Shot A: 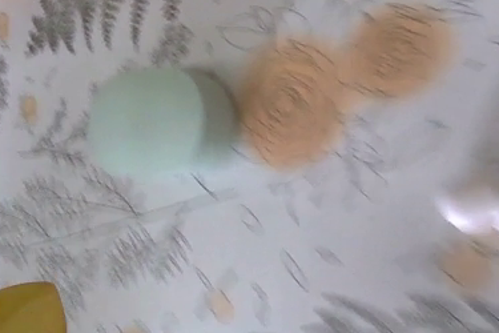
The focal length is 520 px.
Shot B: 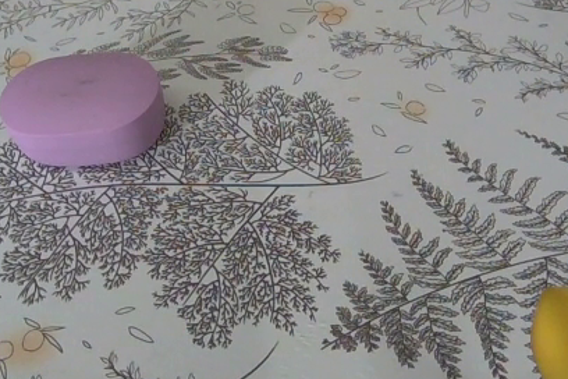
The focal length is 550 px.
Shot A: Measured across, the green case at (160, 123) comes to four centimetres.
